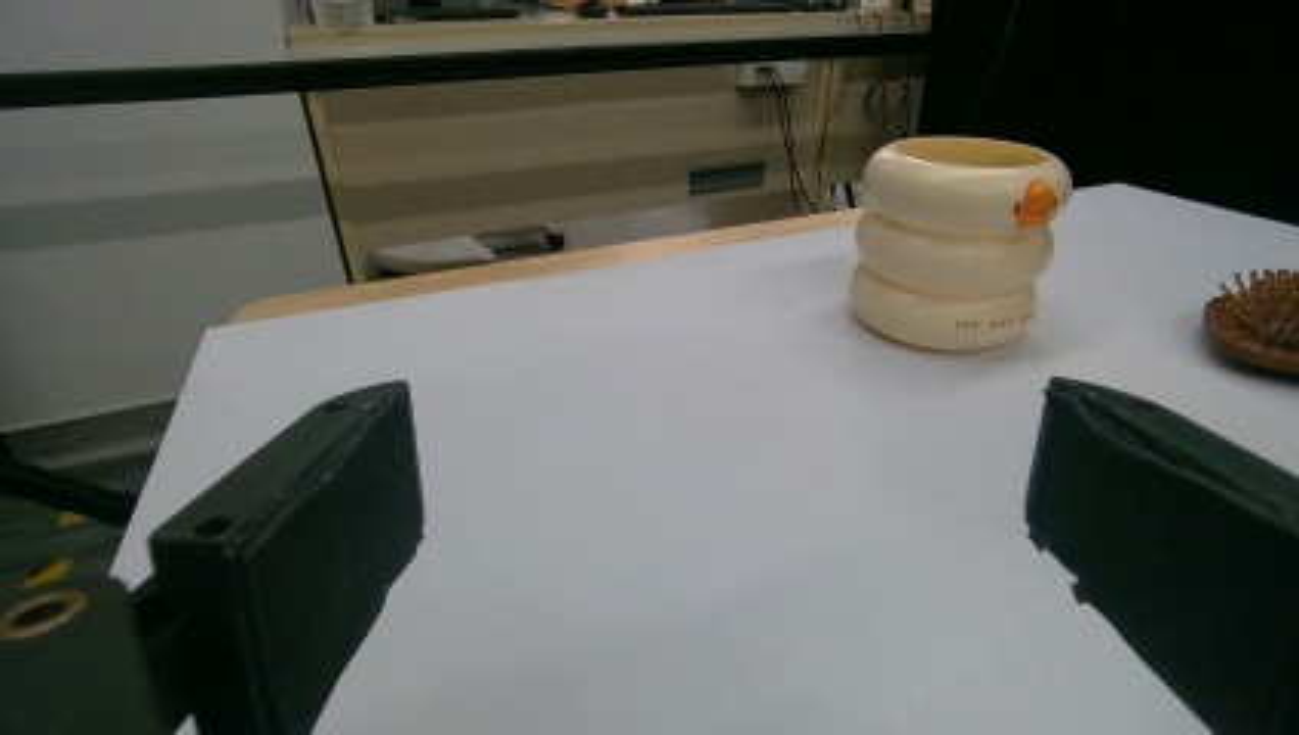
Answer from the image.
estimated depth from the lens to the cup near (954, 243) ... 13 inches
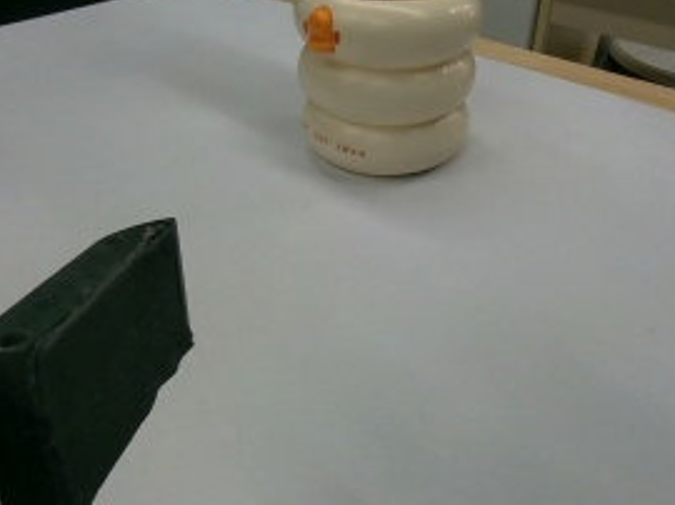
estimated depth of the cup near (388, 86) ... 11 inches
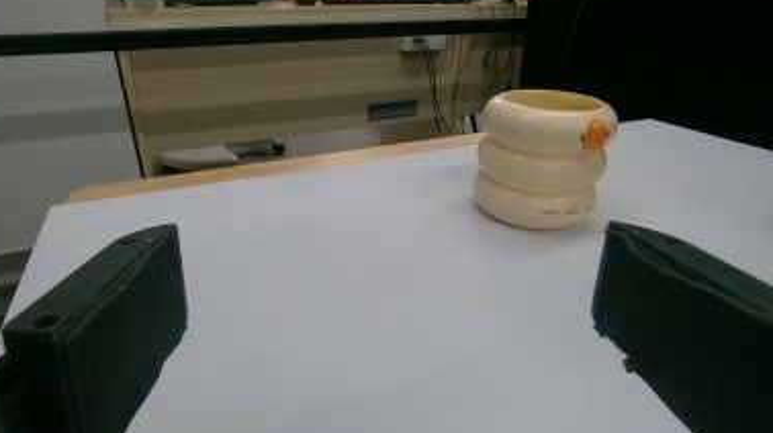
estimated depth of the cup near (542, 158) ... 13 inches
